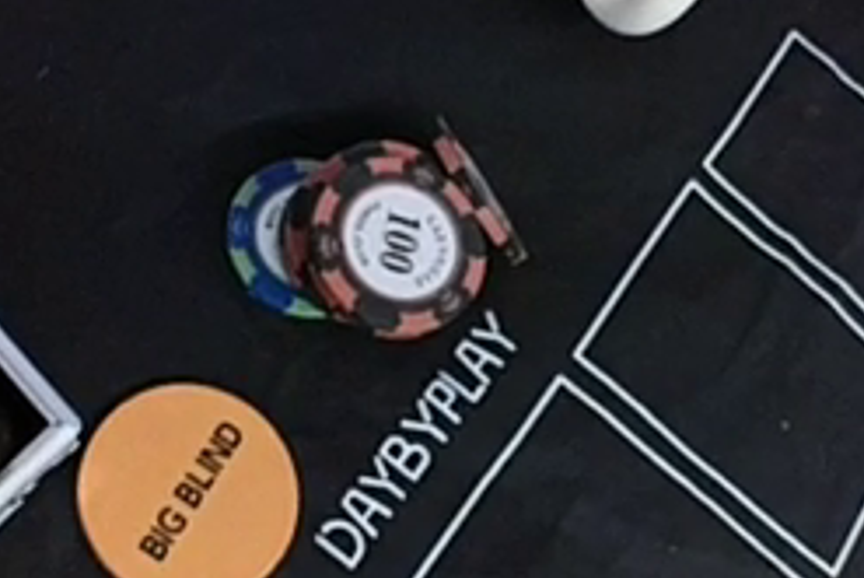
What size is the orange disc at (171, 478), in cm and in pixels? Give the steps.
Physical size ≈ 4.8 cm
Endpoints: (109, 415), (267, 574)
Apparent size = √((267 - 109)² + (574 - 415)²) = 224 px
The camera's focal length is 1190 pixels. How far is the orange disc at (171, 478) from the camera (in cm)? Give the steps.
Distance = focal length × physical size / apparent size = 1190 × 4.8 / 224 = 25.5 cm
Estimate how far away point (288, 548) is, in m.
0.252
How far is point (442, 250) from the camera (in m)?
0.260
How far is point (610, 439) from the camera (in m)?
0.295
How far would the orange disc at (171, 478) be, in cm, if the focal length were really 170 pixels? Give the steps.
Distance = focal length × physical size / apparent size = 170 × 4.8 / 224 = 3.6 cm
